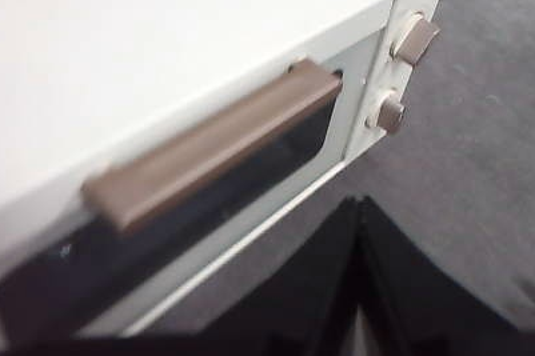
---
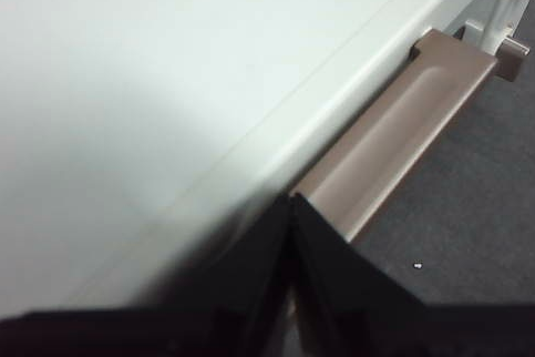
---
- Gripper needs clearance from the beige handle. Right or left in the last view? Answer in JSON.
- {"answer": "left"}
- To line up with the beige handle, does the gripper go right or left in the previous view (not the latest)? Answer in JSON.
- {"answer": "left"}
